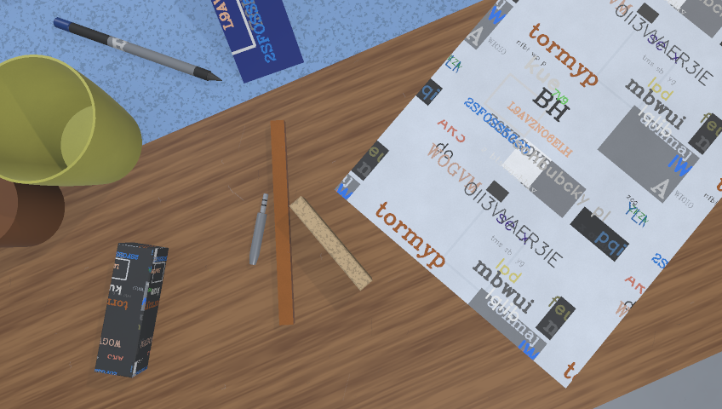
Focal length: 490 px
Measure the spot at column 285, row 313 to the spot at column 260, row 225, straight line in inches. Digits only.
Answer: 2.5
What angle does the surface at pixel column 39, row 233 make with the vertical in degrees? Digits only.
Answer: 0
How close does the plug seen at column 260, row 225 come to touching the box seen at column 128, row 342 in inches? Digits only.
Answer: 2.3
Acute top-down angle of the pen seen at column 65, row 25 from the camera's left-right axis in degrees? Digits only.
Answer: 20
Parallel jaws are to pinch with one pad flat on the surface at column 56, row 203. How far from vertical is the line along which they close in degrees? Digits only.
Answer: 90
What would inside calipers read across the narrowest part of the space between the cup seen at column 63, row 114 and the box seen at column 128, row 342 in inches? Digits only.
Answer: 1.7
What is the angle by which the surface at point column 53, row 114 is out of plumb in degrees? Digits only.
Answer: 8
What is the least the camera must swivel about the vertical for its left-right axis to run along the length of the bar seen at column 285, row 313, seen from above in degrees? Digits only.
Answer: 87
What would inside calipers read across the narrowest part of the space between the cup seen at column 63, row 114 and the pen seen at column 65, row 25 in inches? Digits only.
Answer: 1.5
